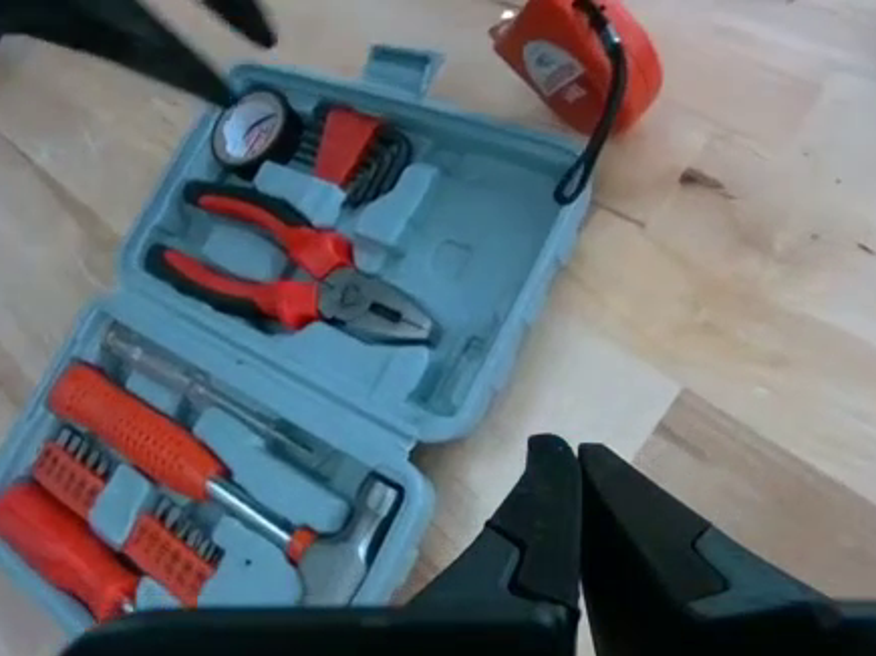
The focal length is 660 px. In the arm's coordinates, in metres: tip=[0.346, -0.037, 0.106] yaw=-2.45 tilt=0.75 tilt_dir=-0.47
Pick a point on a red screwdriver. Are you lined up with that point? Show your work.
Red screwdriver: at (57, 544)
Going straight down, the gripper lands at: (680, 529)
Gap right in the image ≈ -0.248 m
Gap up in the image ≈ -0.003 m
Image right, in the arm's axes = (cos(yaw), sin(yaw)) = (cos(-2.45), sin(-2.45)) = (-0.770, -0.638)
Image up, in the arm's axes = (-sin(yaw), cos(yaw)) = (0.638, -0.770)
Move = gap right · image right + gap up · image up = -0.248 · (-0.770, -0.638) + (-0.003) · (0.638, -0.770) = (0.189, 0.161) m
Target = tip + move = (0.346, -0.037) + (0.189, 0.161) = (0.535, 0.124) m
Length of the move = √(0.189² + 0.161²) = 0.248 m
Lined up (within 0.02 m)? 0.248 ≥ 0.02, so no
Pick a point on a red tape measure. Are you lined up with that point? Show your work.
Red tape measure: at (572, 61)
Going straight down, the gripper lands at: (680, 529)
Gap right in the image ≈ -0.019 m
Gap up in the image ≈ 0.152 m
Image right, in the arm's axes = (cos(yaw), sin(yaw)) = (cos(-2.45), sin(-2.45)) = (-0.770, -0.638)
Image up, in the arm's axes = (-sin(yaw), cos(yaw)) = (0.638, -0.770)
Move = gap right · image right + gap up · image up = -0.019 · (-0.770, -0.638) + 0.152 · (0.638, -0.770) = (0.112, -0.105) m
Target = tip + move = (0.346, -0.037) + (0.112, -0.105) = (0.458, -0.142) m
Length of the move = √(0.112² + (-0.105)²) = 0.154 m
Lined up (within 0.02 m)? 0.154 ≥ 0.02, so no
